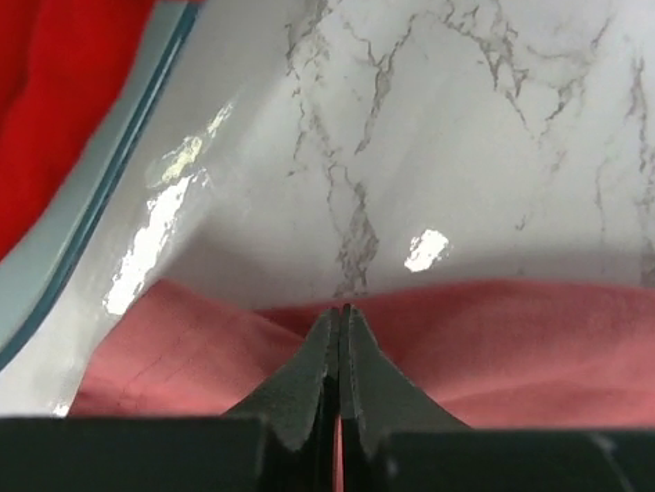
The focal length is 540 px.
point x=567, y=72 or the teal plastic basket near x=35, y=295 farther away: Point x=567, y=72.
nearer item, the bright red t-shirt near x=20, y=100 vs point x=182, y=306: The bright red t-shirt near x=20, y=100.
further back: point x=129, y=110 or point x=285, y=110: Point x=285, y=110.
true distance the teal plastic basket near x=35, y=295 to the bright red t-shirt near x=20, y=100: 1.2 inches.
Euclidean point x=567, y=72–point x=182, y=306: 5.0 inches.
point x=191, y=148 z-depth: 5.9 inches.
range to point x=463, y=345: 6.2 inches.
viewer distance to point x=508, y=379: 6.2 inches.
